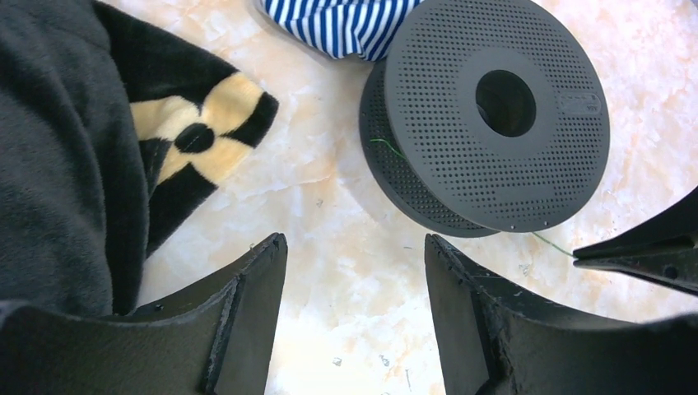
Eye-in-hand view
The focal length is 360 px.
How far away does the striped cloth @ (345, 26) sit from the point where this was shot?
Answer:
28.5cm
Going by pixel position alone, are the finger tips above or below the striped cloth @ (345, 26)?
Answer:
below
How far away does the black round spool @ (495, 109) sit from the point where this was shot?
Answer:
31.6cm
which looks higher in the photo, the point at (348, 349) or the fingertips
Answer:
the fingertips
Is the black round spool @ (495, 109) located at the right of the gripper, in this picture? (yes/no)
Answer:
yes
